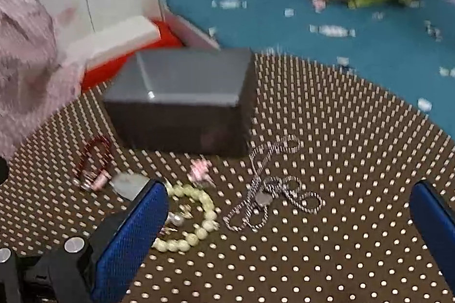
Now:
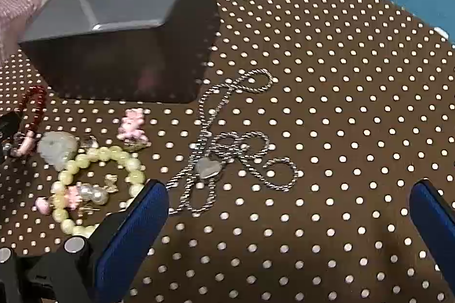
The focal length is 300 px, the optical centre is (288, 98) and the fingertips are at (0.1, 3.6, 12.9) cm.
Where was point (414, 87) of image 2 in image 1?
[407, 151]
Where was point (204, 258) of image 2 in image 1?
[262, 258]
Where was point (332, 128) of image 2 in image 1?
[342, 174]
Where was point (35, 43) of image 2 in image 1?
[119, 104]
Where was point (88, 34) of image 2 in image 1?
[171, 103]
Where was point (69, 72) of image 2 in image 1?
[142, 129]
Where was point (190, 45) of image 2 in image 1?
[243, 118]
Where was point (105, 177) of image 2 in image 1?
[179, 207]
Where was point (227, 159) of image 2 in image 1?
[275, 194]
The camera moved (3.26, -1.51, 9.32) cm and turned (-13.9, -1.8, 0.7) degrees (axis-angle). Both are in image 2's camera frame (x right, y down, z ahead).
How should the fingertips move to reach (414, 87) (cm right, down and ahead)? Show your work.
In image 1: (407, 151)
Lens distortion: too large to triangulate
Estimated depth ≈ 20.0 cm
Right of the camera ≈ 9.0 cm
Down from the camera ≈ -0.8 cm
From the fingertips = (right, down, depth) - fingertips = (9.0, -0.8, 20.0) - (0.1, 3.6, 12.9) = (8.9, -4.4, 7.1) cm
Between the fingers? no
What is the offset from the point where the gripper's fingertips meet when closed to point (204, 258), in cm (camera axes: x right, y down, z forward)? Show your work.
In image 1: (262, 258)
Lens distortion: large, but it has little effect on this depth
Without the rotation = (262, 258) rotated by (13.9, 1.8, -0.7) degrees = (275, 174)
Parallax in y = 174 - 258 = -84 px
Pixels from centre = 174 - 98 = 76 px
Depth = (focal length * move down - pixels from centre * move ahead) / parallax = (300 * (-1.51) - 76 * 9.32) / (-84) = (-453 - 708.32) / (-84) = -1161.32 / (-84) = 13.8 cm
Right of the camera ≈ -4.5 cm
Down from the camera ≈ 8.5 cm
From the fingertips = (right, down, depth) - fingertips = (-4.5, 8.5, 13.8) - (0.1, 3.6, 12.9) = (-4.6, 4.9, 0.9) cm
Between the fingers? no
